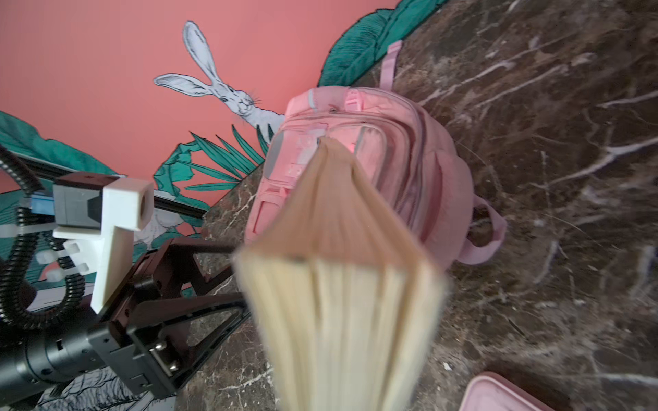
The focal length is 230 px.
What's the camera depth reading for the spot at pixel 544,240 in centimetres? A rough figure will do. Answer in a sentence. The picture puts the spot at pixel 544,240 at a depth of 22 centimetres.
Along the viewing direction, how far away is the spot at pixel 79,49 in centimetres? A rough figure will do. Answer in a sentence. The distance from the camera to the spot at pixel 79,49 comes out to 43 centimetres.
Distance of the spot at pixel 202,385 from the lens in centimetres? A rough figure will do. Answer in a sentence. The depth of the spot at pixel 202,385 is 59 centimetres.
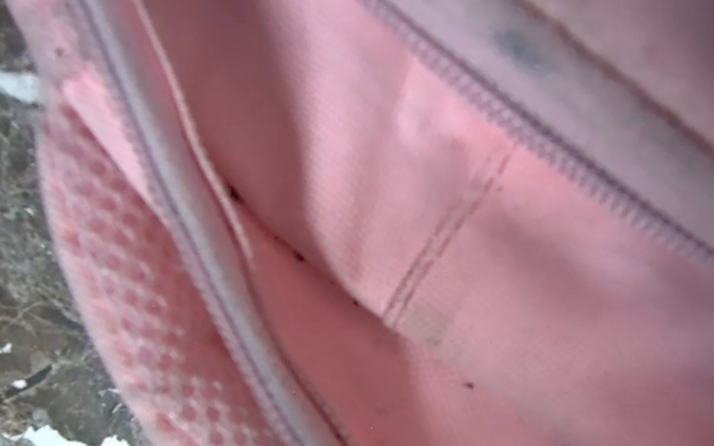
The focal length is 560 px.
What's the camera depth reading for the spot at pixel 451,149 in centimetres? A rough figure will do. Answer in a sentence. The picture puts the spot at pixel 451,149 at a depth of 9 centimetres.
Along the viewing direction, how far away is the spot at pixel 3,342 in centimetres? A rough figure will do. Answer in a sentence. The distance from the camera to the spot at pixel 3,342 comes out to 15 centimetres.
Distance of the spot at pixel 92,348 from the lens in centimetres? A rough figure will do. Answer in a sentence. The depth of the spot at pixel 92,348 is 15 centimetres.
